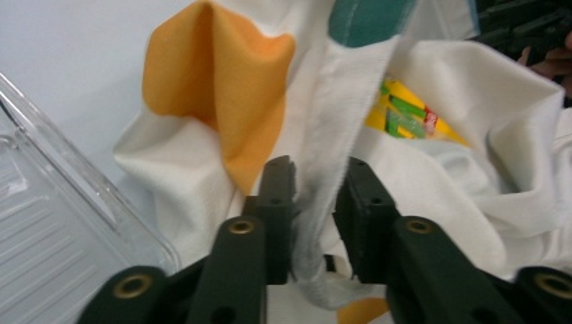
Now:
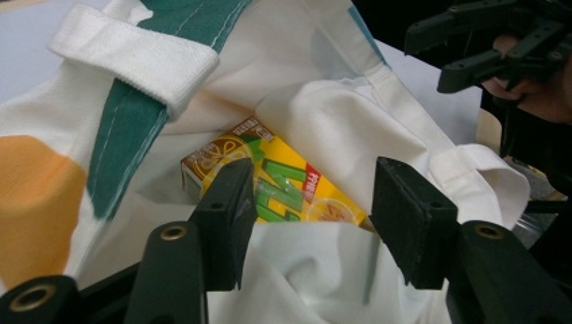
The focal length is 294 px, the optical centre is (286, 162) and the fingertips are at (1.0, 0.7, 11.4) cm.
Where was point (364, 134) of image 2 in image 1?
[482, 84]
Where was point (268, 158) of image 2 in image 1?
[393, 95]
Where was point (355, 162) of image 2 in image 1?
[471, 108]
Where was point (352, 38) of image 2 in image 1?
[458, 10]
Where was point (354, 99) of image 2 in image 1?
[478, 49]
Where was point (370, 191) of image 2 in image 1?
[483, 135]
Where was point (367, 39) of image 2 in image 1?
[472, 12]
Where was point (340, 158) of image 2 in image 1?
[457, 103]
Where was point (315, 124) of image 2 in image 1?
[435, 71]
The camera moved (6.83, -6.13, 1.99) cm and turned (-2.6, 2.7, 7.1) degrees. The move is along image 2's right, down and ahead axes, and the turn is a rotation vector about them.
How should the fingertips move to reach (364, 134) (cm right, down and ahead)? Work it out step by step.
Same point in image 1: (482, 84)
Lens distortion: small
Corrected for the turn = (482, 84) rotated by (2.6, -2.7, -7.1) degrees = (454, 49)
Shift in x = 454 - 364 = 90 px
Pixels from centre = 454 - 286 = 168 px
Depth = (focal length × move right - pixels from centre × move ahead) / shift = (294 × 6.83 - 168 × 1.99) / 90 = (2008.02 - 334.32) / 90 = 1673.7 / 90 = 18.6 cm
Right of the camera = (x - centre x) × depth / focal length = (364 - 286) × 18.6 / 294 = 4.9 cm
Down from the camera = (y - centre y) × depth / focal length = (134 - 162) × 18.6 / 294 = -1.8 cm
Offset = (right, down, depth) - fingertips = (4.9, -1.8, 18.6) - (1.0, 0.7, 11.4) = (3.9, -2.5, 7.2) cm
Would the fingertips close on that exact spot? no
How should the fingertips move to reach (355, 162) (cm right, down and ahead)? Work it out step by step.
Same point in image 1: (471, 108)
Lens distortion: small
Corrected for the turn = (471, 108) rotated by (2.6, -2.7, -7.1) degrees = (445, 74)
Shift in x = 445 - 355 = 90 px
Pixels from centre = 445 - 286 = 159 px
Depth = (focal length × move right - pixels from centre × move ahead) / shift = (294 × 6.83 - 159 × 1.99) / 90 = (2008.02 - 316.41) / 90 = 1691.61 / 90 = 18.8 cm
Right of the camera = (x - centre x) × depth / focal length = (355 - 286) × 18.8 / 294 = 4.4 cm
Down from the camera = (y - centre y) × depth / focal length = (162 - 162) × 18.8 / 294 = 0.0 cm
Offset = (right, down, depth) - fingertips = (4.4, 0.0, 18.8) - (1.0, 0.7, 11.4) = (3.4, -0.7, 7.4) cm
Would the fingertips close on that exact spot? no
